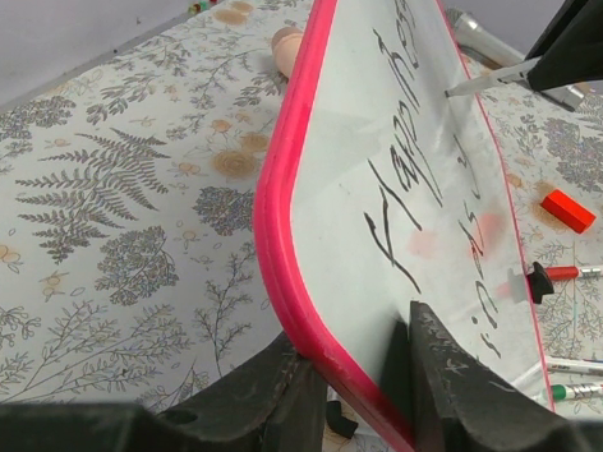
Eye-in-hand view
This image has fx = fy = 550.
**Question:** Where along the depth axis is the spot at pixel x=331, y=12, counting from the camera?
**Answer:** 176 mm

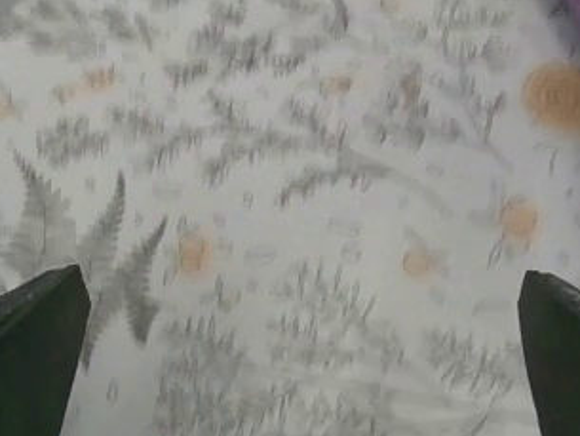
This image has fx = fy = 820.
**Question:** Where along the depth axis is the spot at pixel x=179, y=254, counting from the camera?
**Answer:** 287 mm

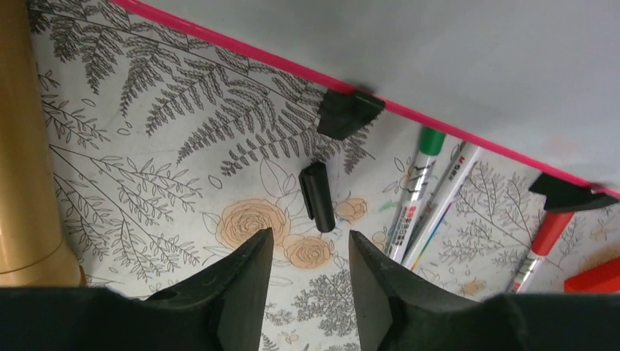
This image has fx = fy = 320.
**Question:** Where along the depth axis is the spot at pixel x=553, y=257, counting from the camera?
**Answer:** 244 mm

